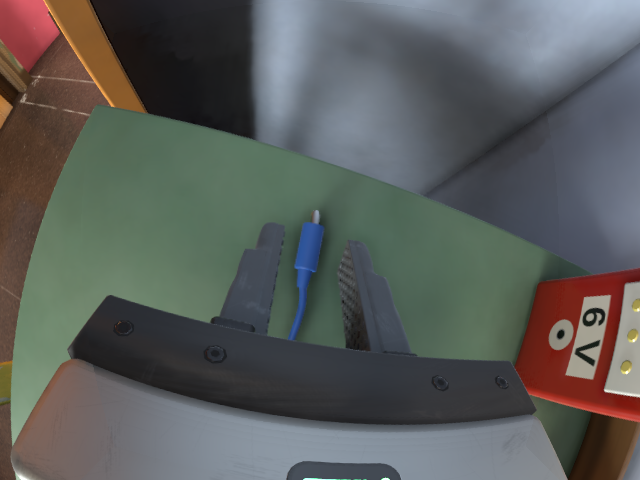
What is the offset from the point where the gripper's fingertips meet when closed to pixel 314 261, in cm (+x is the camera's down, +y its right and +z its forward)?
(0.7, 0.1, 1.4)

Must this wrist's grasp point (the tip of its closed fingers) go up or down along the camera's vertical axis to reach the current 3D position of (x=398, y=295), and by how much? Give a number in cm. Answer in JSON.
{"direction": "down", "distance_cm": 3.0}

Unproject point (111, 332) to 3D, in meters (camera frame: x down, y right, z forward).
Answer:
(0.019, -0.043, 0.050)

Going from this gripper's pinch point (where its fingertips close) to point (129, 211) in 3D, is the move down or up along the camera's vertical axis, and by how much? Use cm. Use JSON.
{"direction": "up", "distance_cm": 2.2}

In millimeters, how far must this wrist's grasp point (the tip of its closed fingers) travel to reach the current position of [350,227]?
42

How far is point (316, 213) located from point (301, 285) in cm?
4.2

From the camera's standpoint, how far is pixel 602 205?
0.29 meters

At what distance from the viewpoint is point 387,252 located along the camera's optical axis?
18.7cm

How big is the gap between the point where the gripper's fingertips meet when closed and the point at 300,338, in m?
0.06

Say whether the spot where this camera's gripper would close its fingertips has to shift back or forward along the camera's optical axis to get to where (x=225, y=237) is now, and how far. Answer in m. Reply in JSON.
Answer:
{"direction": "forward", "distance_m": 0.019}

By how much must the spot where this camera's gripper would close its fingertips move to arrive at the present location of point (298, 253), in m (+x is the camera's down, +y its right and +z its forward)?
(0.003, -0.008, 0.016)

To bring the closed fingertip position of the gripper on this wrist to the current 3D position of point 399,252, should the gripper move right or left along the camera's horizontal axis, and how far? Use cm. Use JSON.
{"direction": "right", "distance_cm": 5.4}

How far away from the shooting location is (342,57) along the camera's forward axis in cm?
51.0

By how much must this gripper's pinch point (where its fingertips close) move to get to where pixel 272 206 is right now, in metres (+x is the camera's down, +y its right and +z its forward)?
(-0.025, -0.025, 0.028)

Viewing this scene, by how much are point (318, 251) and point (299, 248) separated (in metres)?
0.01

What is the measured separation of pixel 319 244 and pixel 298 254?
13mm

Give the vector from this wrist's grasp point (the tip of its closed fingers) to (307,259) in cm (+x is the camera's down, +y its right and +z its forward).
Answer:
(0.6, -0.3, 1.3)

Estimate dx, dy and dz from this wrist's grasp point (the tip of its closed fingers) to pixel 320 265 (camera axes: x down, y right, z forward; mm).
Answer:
(10, 4, 26)

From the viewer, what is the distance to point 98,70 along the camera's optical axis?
19.6 centimetres

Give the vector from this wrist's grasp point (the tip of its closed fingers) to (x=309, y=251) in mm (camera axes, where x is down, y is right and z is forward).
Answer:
(2, -2, 14)
